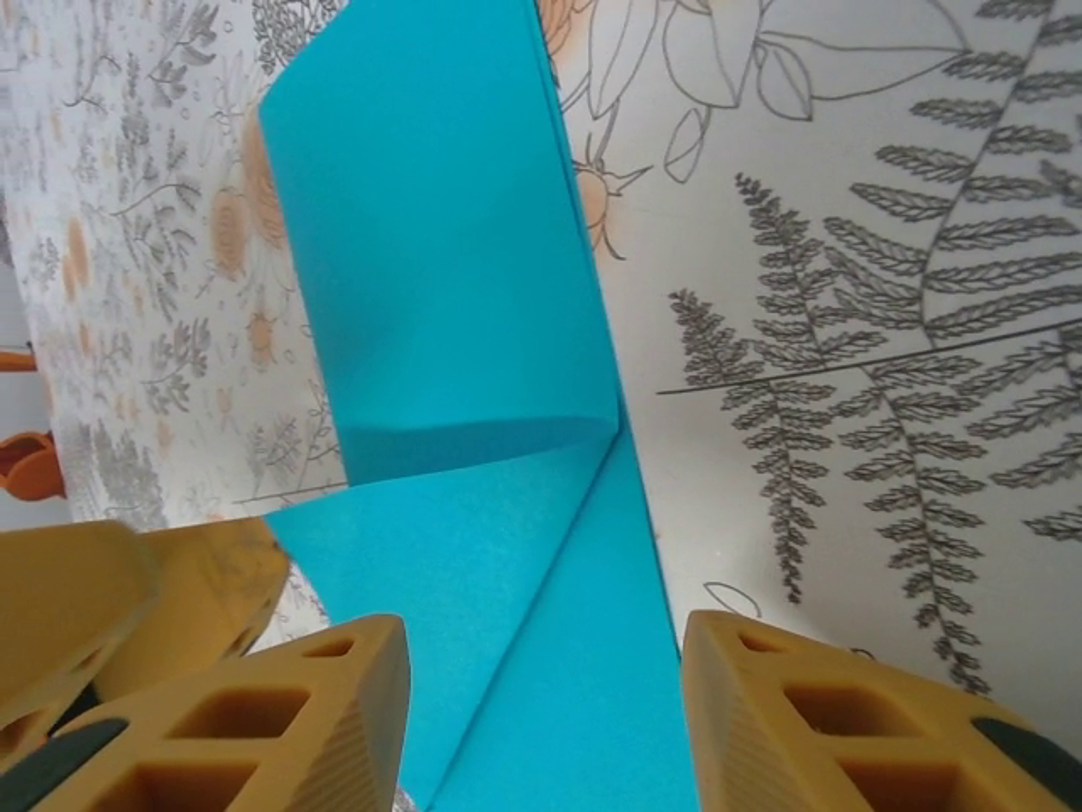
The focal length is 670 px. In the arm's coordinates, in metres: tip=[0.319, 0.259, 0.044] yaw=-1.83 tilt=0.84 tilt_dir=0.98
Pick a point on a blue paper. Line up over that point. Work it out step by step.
Blue paper: pixel (491, 523)
Spot straight below the gripper: (671, 580)
Gap right in the picture ~ -0.045 m
Gap up in the picture ~ -0.002 m
Picture right, in the arm's axes = (cos(yaw), sin(yaw)) = (cos(-1.83), sin(-1.83)) = (-0.256, -0.967)
Picture up, in the arm's axes = (-sin(yaw), cos(yaw)) = (0.967, -0.256)
Move = gap right * picture right + gap up * picture up = -0.045 * (-0.256, -0.967) + (-0.002) * (0.967, -0.256) = (0.010, 0.044) m
New position = tip + move = (0.319, 0.259) + (0.010, 0.044) = (0.329, 0.303) m
Length of the move = sqrt(0.010**2 + 0.044**2) = 0.045 m
Lined up already (within 0.02 m)? 0.045 >= 0.02, so no
